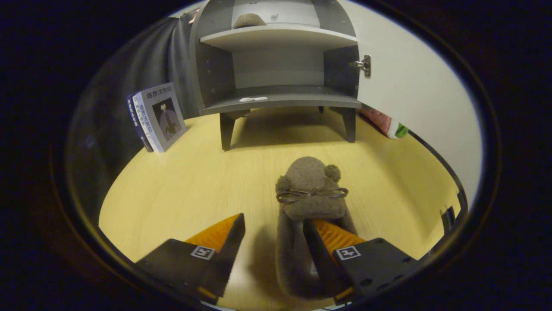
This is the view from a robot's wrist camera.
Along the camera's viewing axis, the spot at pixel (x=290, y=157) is 30.5 centimetres out.
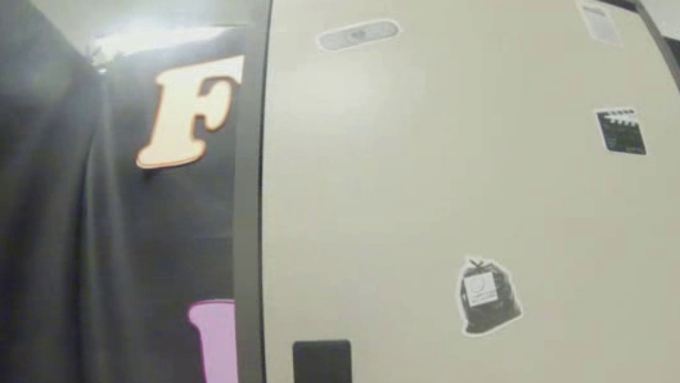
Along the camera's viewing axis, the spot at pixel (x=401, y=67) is 27.6 centimetres out.
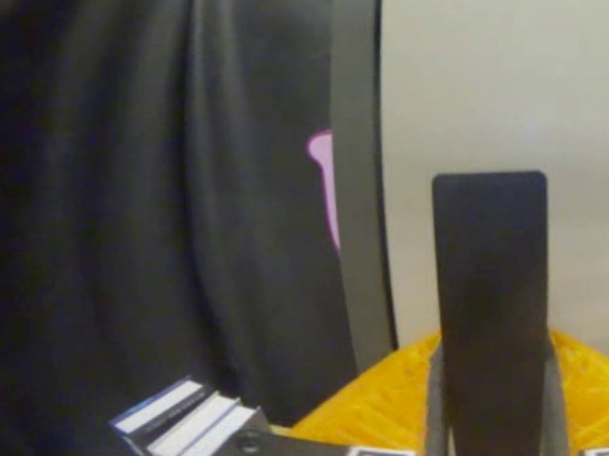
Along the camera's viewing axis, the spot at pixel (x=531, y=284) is 10.8 centimetres out.
